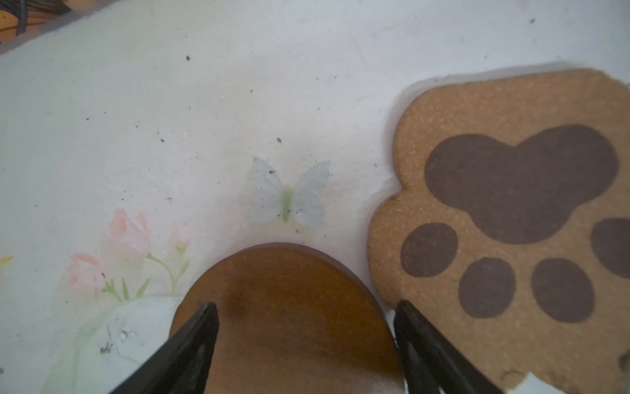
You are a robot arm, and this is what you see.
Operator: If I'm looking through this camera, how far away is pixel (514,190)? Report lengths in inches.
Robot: 3.6 in
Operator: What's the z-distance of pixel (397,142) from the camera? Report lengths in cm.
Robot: 9.9 cm
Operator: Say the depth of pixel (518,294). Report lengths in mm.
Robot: 90 mm
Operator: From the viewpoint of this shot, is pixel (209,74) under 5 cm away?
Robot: Nope
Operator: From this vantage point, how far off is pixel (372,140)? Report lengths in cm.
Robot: 10.5 cm
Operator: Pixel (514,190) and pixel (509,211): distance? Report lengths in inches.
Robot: 0.3 in
